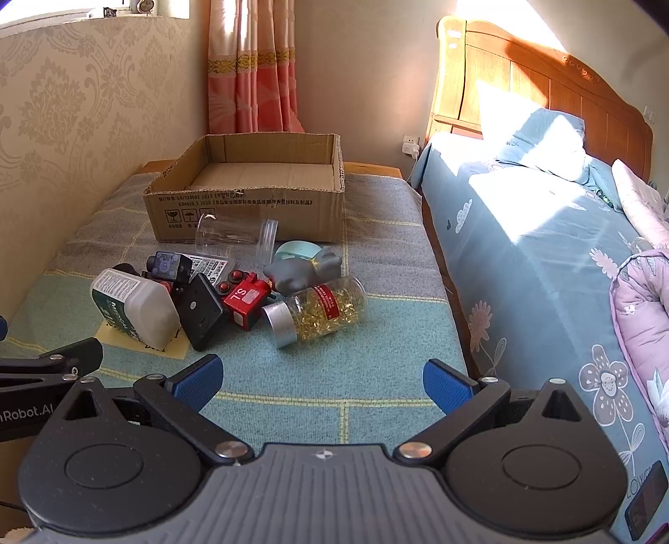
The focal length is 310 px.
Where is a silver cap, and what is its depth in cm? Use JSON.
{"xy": [277, 312], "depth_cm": 26.1}
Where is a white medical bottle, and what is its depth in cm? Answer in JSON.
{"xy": [136, 304], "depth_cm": 23.0}
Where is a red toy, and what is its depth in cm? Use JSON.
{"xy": [245, 303], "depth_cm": 28.5}
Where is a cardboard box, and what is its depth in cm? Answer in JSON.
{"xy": [287, 178], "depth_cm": 49.9}
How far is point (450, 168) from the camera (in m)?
1.06
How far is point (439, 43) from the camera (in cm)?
107.5
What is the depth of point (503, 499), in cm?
3.8
